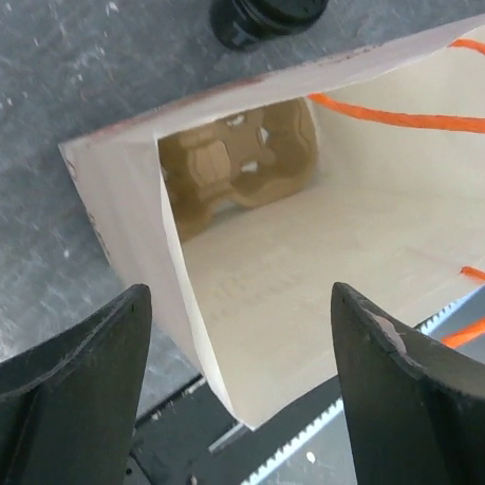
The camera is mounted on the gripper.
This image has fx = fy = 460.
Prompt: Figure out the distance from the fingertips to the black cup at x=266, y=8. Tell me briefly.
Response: That's about 27.8 cm.

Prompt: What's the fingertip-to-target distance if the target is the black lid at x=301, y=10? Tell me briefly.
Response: The fingertips are 29.1 cm from the black lid at x=301, y=10.

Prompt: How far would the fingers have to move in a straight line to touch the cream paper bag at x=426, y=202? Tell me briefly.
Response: That's about 26.6 cm.

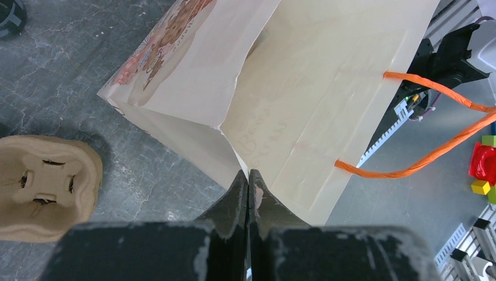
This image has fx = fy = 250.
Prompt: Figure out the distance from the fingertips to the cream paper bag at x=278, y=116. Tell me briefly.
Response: That's about 11.3 cm.

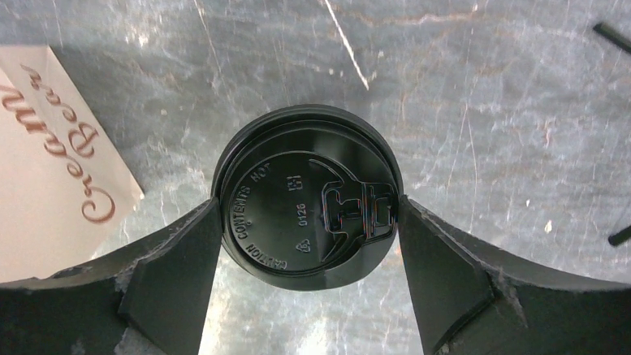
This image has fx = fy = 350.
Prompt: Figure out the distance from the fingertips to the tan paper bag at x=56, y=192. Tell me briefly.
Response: That's about 12.7 cm.

